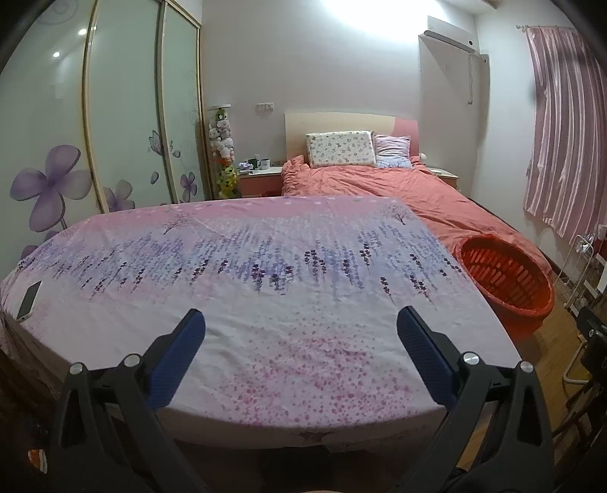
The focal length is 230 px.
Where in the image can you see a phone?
(29, 302)

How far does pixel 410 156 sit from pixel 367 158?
2.011 ft

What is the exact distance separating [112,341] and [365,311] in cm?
35.5

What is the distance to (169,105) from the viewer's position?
136.5 centimetres

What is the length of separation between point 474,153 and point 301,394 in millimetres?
3560

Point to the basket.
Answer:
(508, 277)

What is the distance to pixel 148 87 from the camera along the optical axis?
1.068 metres

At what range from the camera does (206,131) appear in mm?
2105

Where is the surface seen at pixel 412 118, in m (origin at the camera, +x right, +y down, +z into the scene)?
(1.287, -1.496, 2.192)

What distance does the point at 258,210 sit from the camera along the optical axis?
0.591 m

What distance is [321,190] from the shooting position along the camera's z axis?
1554mm

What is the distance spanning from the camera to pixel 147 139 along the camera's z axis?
121.1cm

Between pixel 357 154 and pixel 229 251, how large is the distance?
2.054 m

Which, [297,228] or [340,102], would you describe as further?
[340,102]

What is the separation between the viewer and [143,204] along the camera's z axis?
4.105 feet

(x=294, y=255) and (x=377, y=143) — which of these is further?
(x=377, y=143)

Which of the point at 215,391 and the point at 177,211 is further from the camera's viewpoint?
the point at 177,211

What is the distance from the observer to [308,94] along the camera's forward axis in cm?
204.3

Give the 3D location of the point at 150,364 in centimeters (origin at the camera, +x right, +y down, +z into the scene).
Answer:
(-5.6, 4.3, 6.6)
